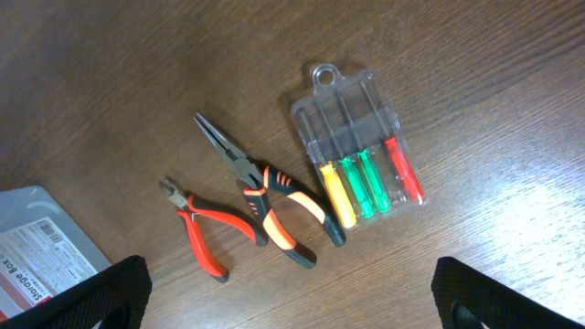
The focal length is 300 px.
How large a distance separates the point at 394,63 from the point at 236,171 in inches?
6.08

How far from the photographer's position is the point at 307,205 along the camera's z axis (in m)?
0.248

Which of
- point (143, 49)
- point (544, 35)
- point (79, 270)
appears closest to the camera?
point (544, 35)

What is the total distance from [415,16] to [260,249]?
0.769ft

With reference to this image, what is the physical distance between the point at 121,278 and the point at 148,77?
0.231 m

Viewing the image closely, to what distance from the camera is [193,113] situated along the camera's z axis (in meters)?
0.266

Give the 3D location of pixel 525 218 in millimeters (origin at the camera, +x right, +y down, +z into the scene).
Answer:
(188, 44, 235)

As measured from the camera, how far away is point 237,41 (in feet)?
0.805

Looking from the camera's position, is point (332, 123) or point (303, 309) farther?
point (303, 309)

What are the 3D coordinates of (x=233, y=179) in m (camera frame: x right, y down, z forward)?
(-0.051, 0.015, 0.272)

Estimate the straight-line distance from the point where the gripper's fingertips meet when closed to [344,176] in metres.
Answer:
0.157

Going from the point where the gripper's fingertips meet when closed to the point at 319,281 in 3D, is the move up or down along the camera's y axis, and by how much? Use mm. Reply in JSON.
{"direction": "down", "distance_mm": 76}

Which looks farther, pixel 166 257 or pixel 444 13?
pixel 166 257

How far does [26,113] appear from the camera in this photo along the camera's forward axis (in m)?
0.298

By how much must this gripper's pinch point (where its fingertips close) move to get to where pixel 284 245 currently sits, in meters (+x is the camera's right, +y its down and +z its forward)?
(-0.004, 0.036, 0.163)

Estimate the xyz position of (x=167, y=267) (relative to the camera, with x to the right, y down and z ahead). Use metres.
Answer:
(-0.126, 0.107, 0.305)

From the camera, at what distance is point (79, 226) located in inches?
12.38

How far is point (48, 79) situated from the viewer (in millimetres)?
285

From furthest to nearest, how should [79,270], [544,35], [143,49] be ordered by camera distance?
[79,270]
[143,49]
[544,35]

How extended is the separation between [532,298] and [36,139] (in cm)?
48.8

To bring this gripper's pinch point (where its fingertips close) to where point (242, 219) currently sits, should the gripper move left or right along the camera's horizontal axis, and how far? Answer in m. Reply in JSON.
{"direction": "left", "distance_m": 0.043}

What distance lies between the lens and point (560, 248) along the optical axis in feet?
0.771

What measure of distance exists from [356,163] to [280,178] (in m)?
0.064

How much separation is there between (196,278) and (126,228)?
88mm

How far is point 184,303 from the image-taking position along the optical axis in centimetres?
31.1

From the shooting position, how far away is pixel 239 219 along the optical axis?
0.879 feet
